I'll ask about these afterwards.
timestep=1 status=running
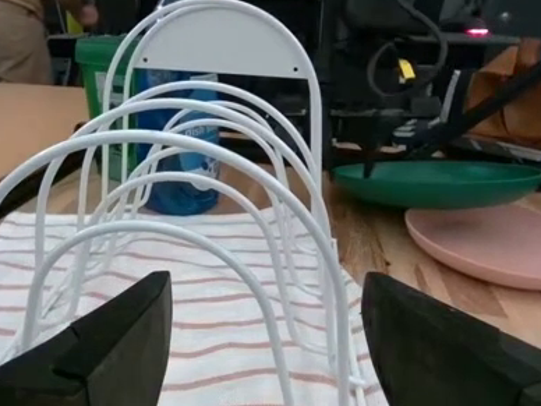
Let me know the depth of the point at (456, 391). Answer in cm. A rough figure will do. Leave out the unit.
7
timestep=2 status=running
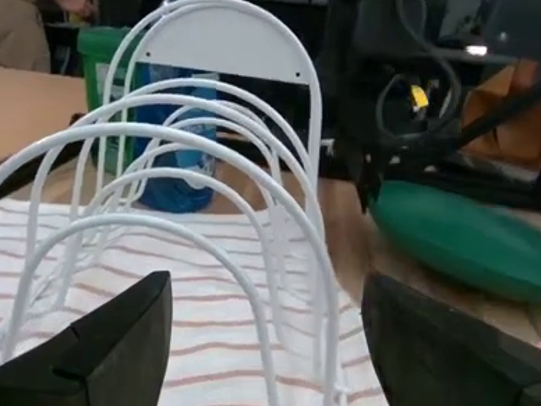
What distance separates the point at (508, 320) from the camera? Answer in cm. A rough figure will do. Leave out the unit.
44
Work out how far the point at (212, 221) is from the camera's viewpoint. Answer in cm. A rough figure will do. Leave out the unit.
54
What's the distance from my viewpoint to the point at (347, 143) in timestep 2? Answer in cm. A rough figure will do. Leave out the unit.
49
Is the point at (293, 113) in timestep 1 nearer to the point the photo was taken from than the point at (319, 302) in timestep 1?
No.
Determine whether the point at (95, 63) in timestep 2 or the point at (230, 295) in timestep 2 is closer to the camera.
point at (230, 295) in timestep 2
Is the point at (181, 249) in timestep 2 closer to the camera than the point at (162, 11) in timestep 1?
No.
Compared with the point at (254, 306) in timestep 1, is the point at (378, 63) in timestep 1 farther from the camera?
Yes.
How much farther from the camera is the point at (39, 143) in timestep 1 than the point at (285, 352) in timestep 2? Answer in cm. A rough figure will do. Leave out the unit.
48
